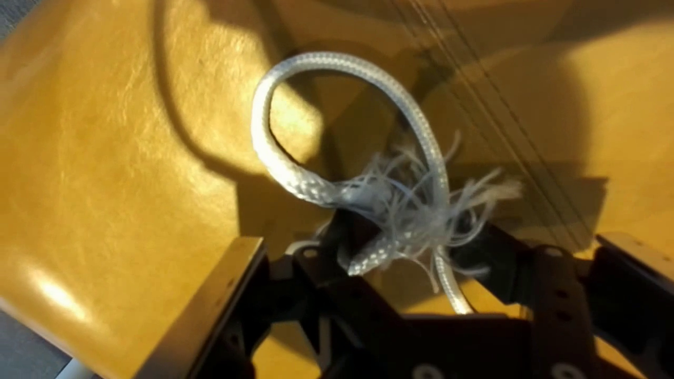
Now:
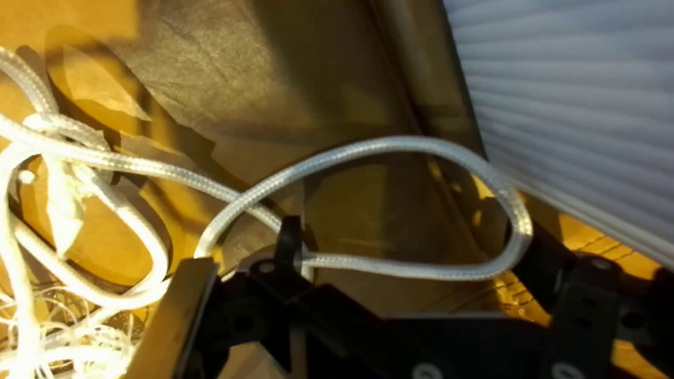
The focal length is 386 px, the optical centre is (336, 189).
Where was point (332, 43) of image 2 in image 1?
out of view
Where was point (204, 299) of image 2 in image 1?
on the gripper
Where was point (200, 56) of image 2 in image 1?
out of view
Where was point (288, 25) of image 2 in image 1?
out of view
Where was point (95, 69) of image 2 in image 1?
out of view
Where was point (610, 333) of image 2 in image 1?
on the gripper
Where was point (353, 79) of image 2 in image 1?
out of view
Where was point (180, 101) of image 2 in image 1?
out of view
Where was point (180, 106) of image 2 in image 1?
out of view
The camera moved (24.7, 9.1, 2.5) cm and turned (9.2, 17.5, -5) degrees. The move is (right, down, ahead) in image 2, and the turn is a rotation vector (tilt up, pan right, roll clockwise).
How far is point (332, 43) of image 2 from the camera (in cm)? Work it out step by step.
In image 1: out of view, so can't triangulate
Depth by eye ≈ 15.8 cm
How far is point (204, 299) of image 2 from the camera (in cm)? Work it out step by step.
In image 1: it moves with the camera, so can't triangulate
Depth by eye ≈ 9.9 cm
